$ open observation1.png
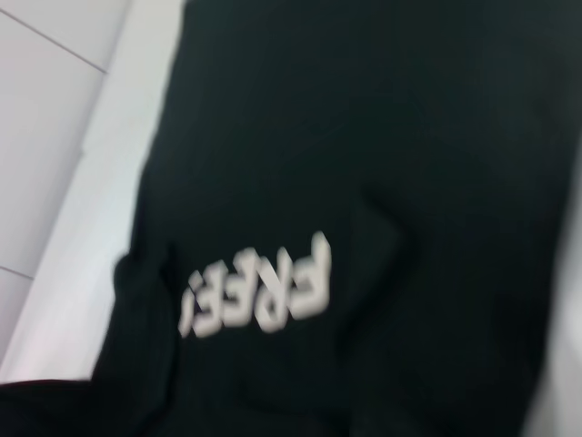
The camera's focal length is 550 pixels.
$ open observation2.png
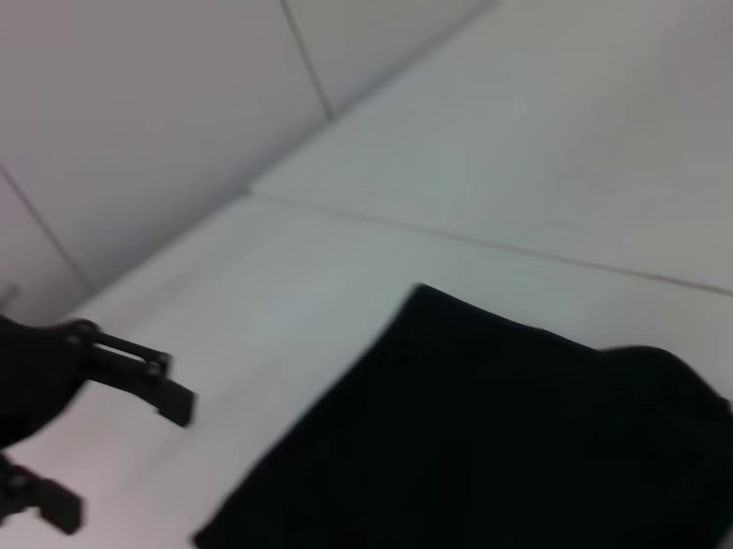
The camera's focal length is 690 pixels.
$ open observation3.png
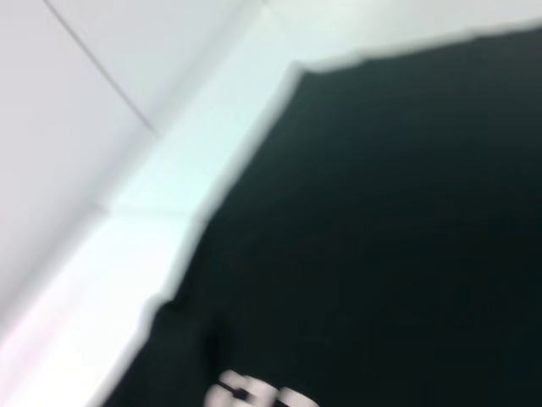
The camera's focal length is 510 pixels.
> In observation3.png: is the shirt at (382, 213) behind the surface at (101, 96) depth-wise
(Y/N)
N
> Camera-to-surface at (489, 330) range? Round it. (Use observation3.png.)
0.34 m
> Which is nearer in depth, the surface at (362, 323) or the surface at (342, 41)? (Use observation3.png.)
The surface at (362, 323)
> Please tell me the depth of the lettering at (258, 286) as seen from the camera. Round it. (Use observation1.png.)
0.42 m
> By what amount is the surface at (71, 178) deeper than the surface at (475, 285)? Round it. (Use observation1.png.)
0.72 m
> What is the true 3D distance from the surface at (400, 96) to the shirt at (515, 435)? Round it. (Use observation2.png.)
0.66 m
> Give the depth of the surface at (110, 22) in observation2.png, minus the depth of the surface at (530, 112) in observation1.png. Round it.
0.51 m
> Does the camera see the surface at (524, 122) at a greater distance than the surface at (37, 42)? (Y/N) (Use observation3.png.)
N
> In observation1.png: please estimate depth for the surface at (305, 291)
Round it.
0.37 m
